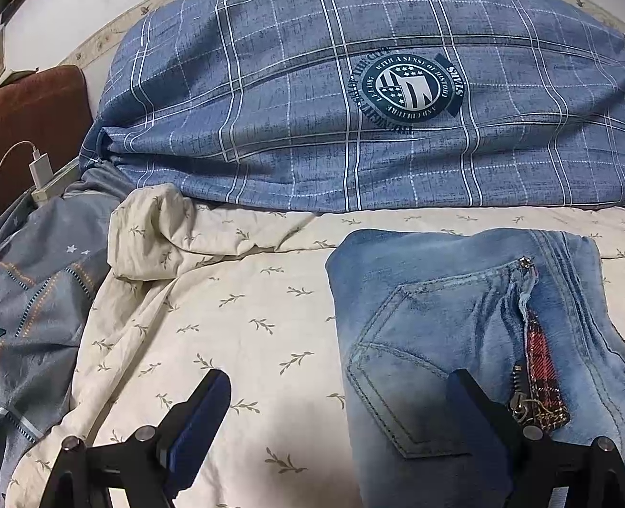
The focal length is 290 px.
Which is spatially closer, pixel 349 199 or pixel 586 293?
pixel 586 293

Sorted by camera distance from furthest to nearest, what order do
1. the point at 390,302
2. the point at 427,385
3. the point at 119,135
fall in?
1. the point at 119,135
2. the point at 390,302
3. the point at 427,385

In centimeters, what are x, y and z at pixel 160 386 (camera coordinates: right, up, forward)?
(-12.5, -10.1, 19.6)

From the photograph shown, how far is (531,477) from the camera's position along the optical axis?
1.55 inches

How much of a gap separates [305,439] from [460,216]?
29.1cm

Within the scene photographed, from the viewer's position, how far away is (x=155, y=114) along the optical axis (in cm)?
39.1

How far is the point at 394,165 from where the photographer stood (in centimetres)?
34.3

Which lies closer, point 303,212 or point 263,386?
point 263,386

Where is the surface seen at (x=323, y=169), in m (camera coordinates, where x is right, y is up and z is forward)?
(0.013, 0.110, 0.368)

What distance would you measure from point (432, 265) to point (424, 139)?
22.6 centimetres

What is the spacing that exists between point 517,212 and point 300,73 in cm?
34.6

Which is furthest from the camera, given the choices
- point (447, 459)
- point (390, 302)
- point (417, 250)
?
point (417, 250)

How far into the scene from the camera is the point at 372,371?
0.456 feet

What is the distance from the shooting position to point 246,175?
38.1cm

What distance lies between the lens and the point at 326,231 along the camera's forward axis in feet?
1.091

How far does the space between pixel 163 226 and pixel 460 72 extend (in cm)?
43.2

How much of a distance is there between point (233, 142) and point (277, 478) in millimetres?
353

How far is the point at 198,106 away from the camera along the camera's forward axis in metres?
0.388

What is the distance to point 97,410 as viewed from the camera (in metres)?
0.171

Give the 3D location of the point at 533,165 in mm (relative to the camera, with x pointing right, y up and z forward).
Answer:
(304, 138, 314)

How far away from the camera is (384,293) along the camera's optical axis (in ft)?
0.568

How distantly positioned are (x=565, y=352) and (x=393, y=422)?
104 millimetres

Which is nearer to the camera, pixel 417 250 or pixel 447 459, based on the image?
pixel 447 459
